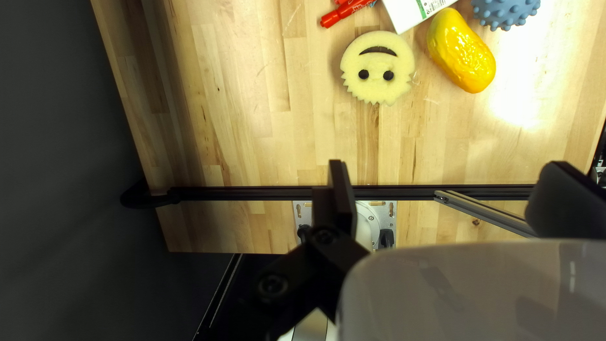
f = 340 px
[request] How wide must the gripper open to fit around the smiley sponge at pixel (377, 61)?
[reply] 96 mm
[request] Quick question, how long is the shiny yellow mango at pixel (461, 55)?
[reply] 114 mm
[request] what is distance between the smiley sponge at pixel (377, 61) and the blue spiky ball at pixel (497, 17)
[reply] 148 mm
